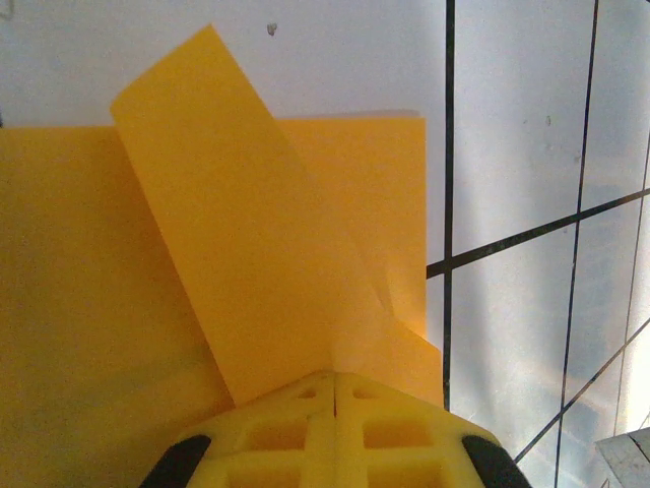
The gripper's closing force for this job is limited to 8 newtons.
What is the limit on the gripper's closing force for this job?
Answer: The closing force is limited to 8 newtons.
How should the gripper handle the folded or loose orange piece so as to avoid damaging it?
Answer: Grip it gently by an edge
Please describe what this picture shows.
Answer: The picture shows flat orange pieces resembling paper on a pale surface marked with dark lines, with yellow gripper fingers at the bottom edge.
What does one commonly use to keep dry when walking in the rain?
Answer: An umbrella
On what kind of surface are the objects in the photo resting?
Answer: A pale surface with dark lines
The paper located at x=102, y=305 is how far from point x=270, y=367 (centimetres)? Roughly is fine. Digits only.
Answer: 3
